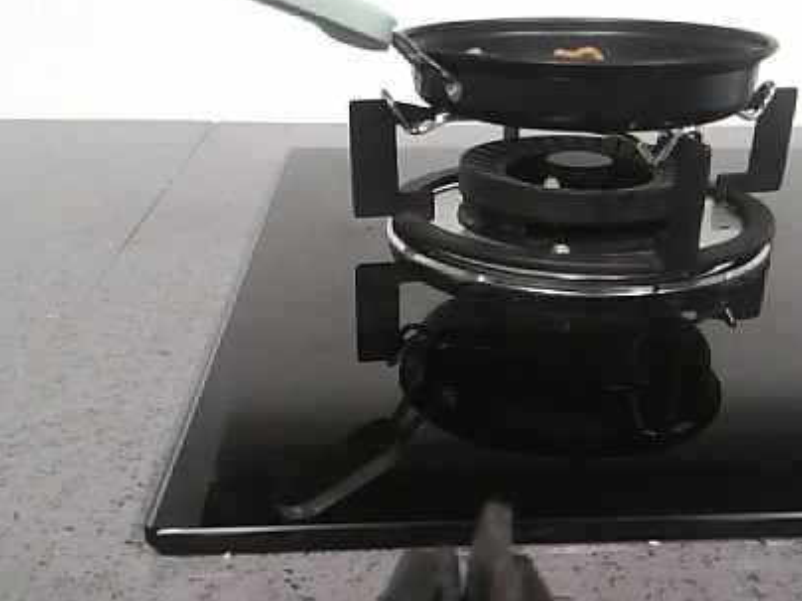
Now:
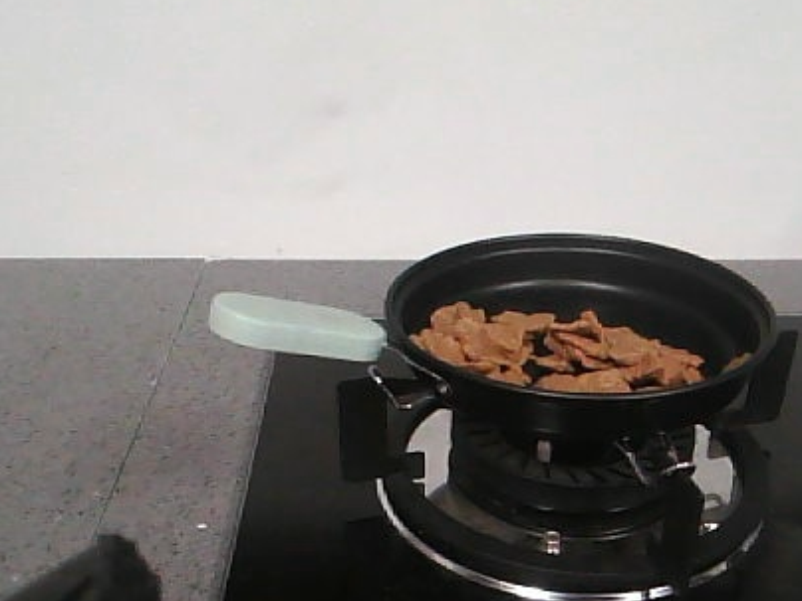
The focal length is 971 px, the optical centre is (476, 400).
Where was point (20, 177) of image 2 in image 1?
[35, 31]
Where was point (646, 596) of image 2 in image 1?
[654, 290]
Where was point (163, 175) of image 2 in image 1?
[174, 30]
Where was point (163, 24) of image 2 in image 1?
out of view
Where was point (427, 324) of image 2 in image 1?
hidden
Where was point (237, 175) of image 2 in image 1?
[245, 31]
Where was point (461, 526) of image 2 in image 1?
[471, 240]
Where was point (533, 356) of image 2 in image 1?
hidden
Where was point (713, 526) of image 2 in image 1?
[720, 247]
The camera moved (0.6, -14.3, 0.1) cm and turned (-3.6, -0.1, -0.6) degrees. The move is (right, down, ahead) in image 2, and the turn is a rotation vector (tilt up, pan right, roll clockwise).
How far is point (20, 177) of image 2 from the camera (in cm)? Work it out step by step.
Same point in image 1: (35, 31)
Lens distortion: small
With the camera's turn undone = (35, 31) rotated by (3.6, 0.1, 0.6) degrees = (30, -45)
Shift in y = -45 − 177 = -222 px
Pixels from centre = -45 − 400 = -445 px
Depth = (focal length × move down − pixels from centre × move ahead) ÷ shift = (971 × (-14.3) − (-445) × 0.1) ÷ (-222) = (-13885.3 − (-44.5)) ÷ (-222) = -13840.8 ÷ (-222) = 62.3 cm
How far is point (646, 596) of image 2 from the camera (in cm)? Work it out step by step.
Same point in image 1: (654, 290)
Lens distortion: small
With the camera's turn undone = (654, 290) rotated by (3.6, 0.1, 0.6) degrees = (659, 230)
Shift in y = 230 − 596 = -366 px
Pixels from centre = 230 − 400 = -170 px
Depth = (focal length × move down − pixels from centre × move ahead) ÷ shift = (971 × (-14.3) − (-170) × 0.1) ÷ (-366) = (-13885.3 − (-17)) ÷ (-366) = -13868.3 ÷ (-366) = 37.9 cm
